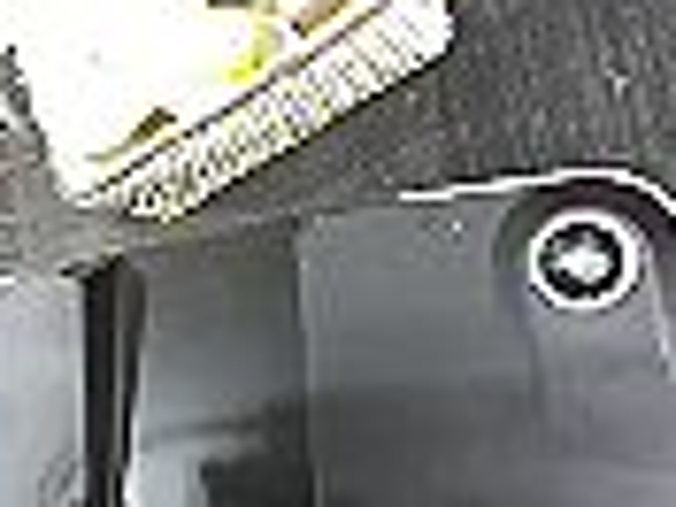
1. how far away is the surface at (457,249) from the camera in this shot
437 millimeters
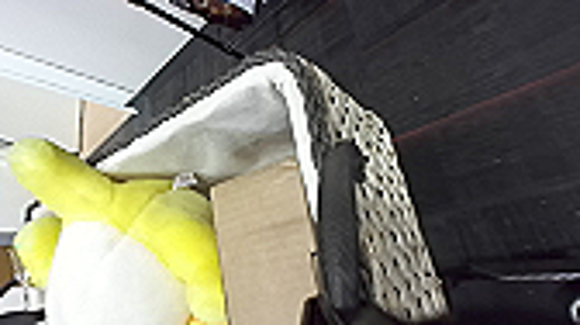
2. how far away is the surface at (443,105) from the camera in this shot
835 millimeters
